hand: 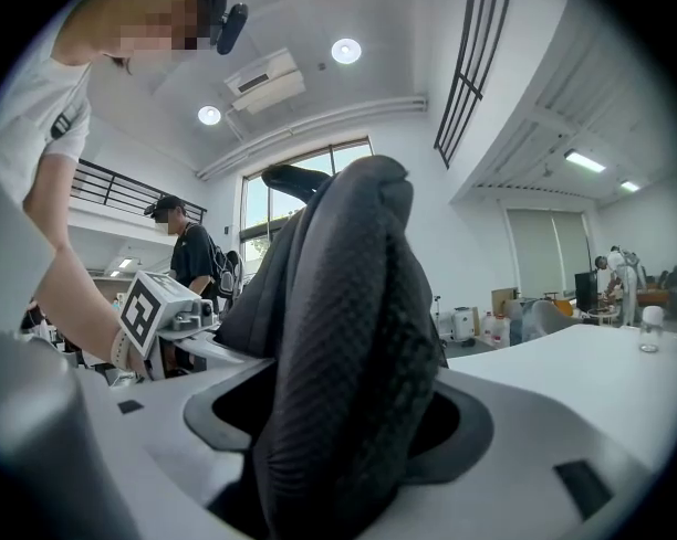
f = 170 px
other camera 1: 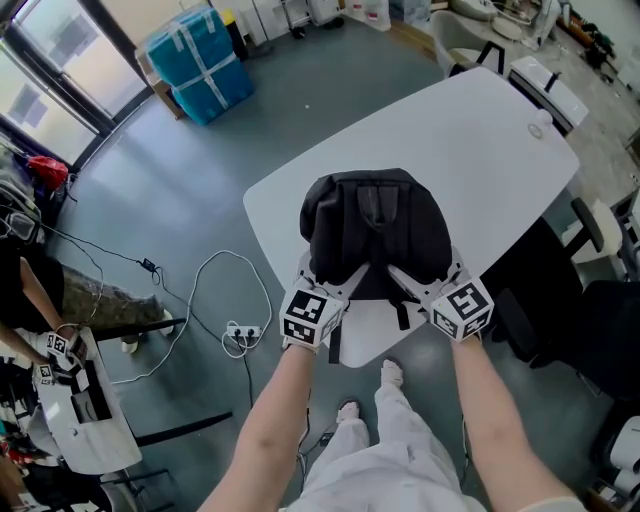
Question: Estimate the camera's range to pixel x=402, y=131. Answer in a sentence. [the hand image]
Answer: Pixel x=402, y=131 appears at a camera distance of 292 cm.

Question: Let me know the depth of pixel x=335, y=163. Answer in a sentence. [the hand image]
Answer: The distance between the lens and pixel x=335, y=163 is 347 cm.

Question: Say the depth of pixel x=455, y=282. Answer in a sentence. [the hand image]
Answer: The estimated depth of pixel x=455, y=282 from the camera is 251 cm.

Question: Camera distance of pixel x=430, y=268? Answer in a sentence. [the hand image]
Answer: The camera sees pixel x=430, y=268 at a depth of 264 cm.

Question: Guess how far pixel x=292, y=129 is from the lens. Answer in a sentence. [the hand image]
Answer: Pixel x=292, y=129 appears at a camera distance of 310 cm.

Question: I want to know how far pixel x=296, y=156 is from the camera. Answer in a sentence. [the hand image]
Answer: Judging by eye, pixel x=296, y=156 is 369 cm from the camera.

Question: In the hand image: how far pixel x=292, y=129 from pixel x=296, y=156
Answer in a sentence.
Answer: Measured in 3D, the distance from pixel x=292, y=129 to pixel x=296, y=156 is 69 cm.

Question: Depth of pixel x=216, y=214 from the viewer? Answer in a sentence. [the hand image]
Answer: Pixel x=216, y=214 lies at roughly 380 cm from the camera.

